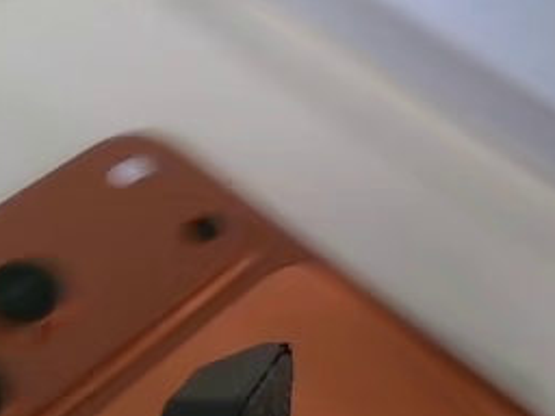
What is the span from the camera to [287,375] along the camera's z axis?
10.3cm

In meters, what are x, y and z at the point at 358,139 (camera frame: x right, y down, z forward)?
(0.020, -0.017, 0.215)

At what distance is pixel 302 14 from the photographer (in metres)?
0.24

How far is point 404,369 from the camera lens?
0.503ft

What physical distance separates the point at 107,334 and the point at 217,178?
0.172 ft

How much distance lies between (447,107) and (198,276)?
0.09 meters

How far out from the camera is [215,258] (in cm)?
16.9

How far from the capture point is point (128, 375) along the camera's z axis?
155 millimetres

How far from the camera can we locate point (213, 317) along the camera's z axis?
164mm

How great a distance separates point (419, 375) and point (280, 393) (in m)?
0.06

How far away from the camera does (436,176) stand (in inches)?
8.15

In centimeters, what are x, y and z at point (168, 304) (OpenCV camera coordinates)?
(-2.0, 1.8, 16.2)

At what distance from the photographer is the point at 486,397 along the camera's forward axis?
14.9 centimetres

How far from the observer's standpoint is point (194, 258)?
16.9 centimetres

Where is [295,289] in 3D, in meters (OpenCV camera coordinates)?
(0.004, 0.016, 0.167)
